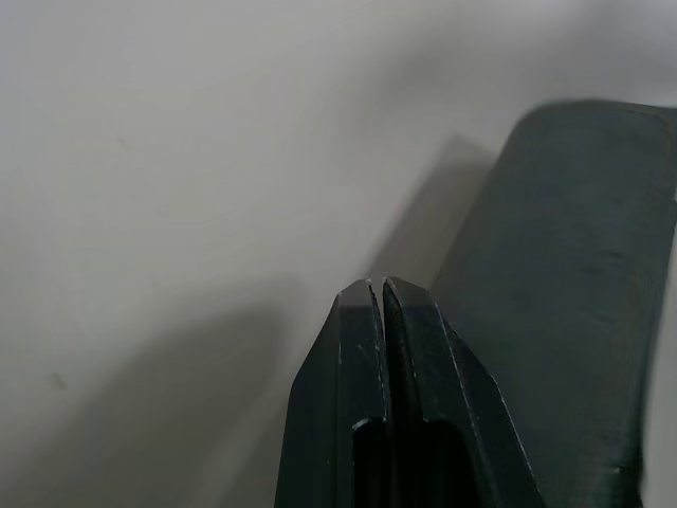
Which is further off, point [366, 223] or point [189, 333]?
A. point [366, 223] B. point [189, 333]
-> A. point [366, 223]
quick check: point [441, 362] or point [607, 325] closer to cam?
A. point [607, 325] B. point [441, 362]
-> B. point [441, 362]
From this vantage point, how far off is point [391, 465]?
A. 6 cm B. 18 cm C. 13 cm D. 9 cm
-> A. 6 cm
